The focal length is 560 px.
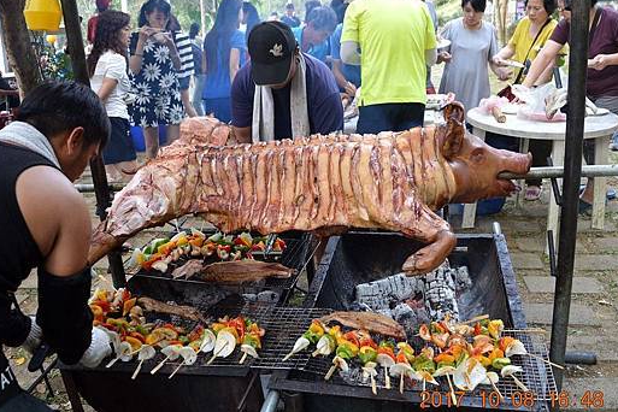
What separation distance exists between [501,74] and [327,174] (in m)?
4.78

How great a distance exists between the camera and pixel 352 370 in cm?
247

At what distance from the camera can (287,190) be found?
112 inches

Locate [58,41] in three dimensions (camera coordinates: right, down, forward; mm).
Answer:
(-7168, -4705, 15792)

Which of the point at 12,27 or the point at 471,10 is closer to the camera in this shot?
the point at 12,27

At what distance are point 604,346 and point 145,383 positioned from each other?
3.05 meters

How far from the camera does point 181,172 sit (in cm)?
290

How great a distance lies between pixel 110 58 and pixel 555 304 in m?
5.52

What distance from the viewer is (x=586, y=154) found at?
5.54m

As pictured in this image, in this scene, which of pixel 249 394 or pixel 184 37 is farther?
pixel 184 37

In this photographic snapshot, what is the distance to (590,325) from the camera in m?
4.11

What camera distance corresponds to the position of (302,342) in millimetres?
2500

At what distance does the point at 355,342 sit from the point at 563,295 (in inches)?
39.9

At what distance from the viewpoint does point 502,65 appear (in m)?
6.39

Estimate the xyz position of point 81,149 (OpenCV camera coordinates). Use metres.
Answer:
(-0.91, -0.23, 2.23)

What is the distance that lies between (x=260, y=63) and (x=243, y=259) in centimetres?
127

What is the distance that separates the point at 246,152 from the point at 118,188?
0.85 metres

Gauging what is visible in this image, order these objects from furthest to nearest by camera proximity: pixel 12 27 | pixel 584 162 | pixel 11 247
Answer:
1. pixel 584 162
2. pixel 12 27
3. pixel 11 247

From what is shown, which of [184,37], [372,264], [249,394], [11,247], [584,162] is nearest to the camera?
[11,247]

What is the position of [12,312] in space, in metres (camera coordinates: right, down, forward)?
(-1.26, 0.45, 2.37)

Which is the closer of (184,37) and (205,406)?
(205,406)

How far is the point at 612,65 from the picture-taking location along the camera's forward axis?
17.8ft

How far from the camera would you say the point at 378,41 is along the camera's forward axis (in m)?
4.96
